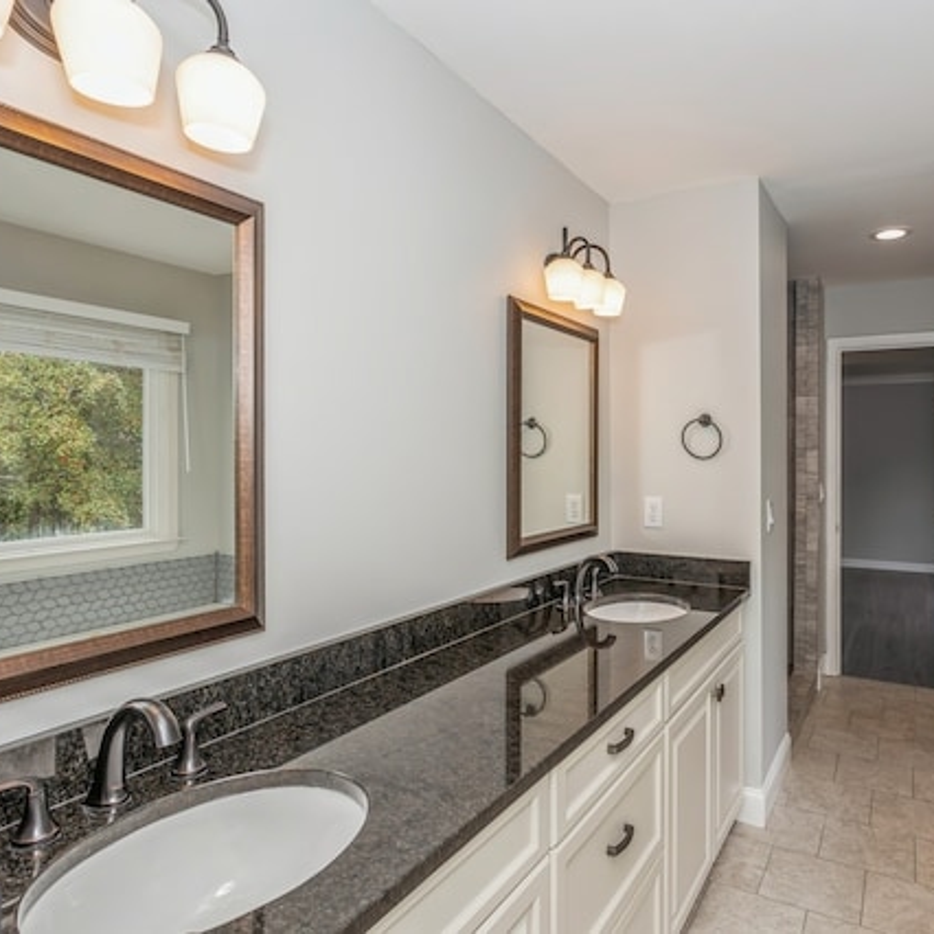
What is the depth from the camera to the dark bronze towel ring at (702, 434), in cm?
265.5
